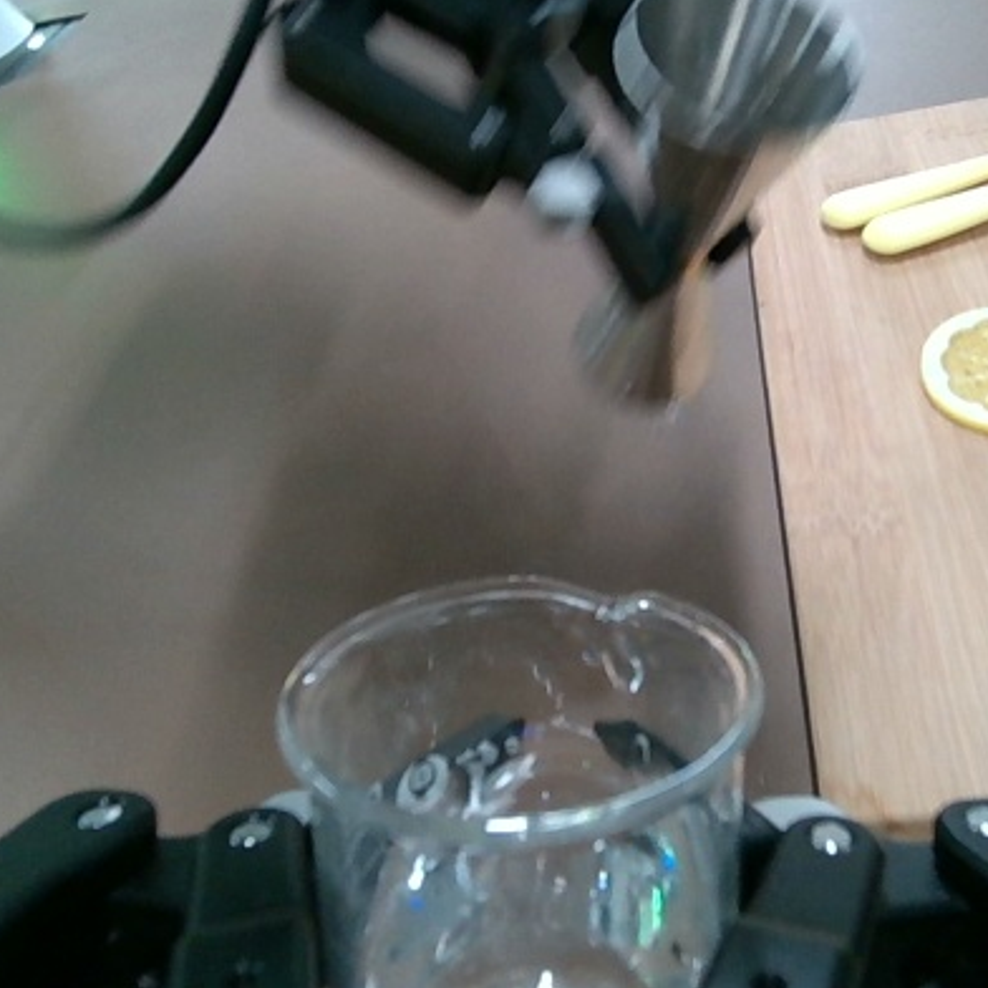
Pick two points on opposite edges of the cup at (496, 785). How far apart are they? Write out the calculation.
Actual size ≈ 5.3 cm
Endpoints: (303, 785), (739, 785)
Apparent size = 739 - 303 = 436 px
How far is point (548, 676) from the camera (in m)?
0.193
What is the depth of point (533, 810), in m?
0.150
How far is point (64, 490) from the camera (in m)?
0.424
